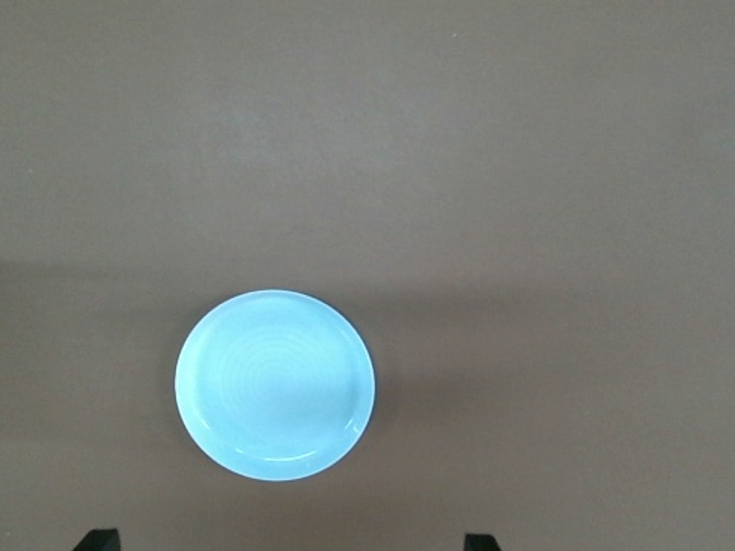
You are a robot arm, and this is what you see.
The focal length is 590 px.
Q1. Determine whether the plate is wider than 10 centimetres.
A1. yes

